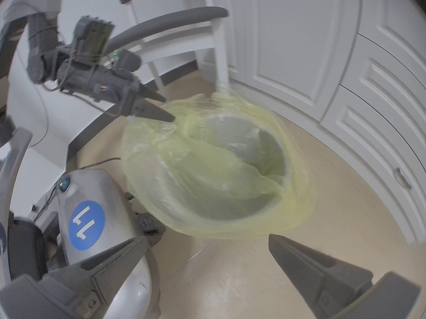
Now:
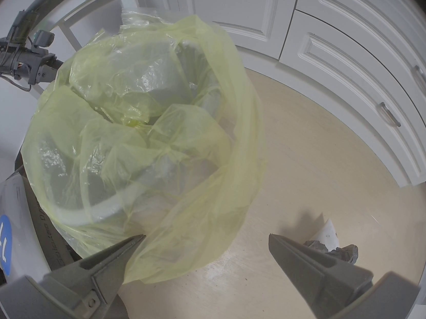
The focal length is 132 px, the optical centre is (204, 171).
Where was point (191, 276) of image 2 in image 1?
[221, 280]
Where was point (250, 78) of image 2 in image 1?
[294, 133]
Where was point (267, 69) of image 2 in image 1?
[309, 127]
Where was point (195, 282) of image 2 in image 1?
[223, 286]
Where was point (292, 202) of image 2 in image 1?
[308, 240]
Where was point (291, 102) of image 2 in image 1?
[324, 159]
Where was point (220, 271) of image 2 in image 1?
[244, 281]
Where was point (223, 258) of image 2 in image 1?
[250, 271]
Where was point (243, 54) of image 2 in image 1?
[292, 111]
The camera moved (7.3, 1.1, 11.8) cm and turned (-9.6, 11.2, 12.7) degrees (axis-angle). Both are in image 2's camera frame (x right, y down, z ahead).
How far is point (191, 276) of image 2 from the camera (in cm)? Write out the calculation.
Match in image 1: (221, 280)
Lens distortion: too large to triangulate
Depth by eye ~ 24.4 cm
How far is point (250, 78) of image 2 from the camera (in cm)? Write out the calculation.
Match in image 1: (294, 133)
Lens distortion: too large to triangulate
Depth by eye ~ 40.8 cm
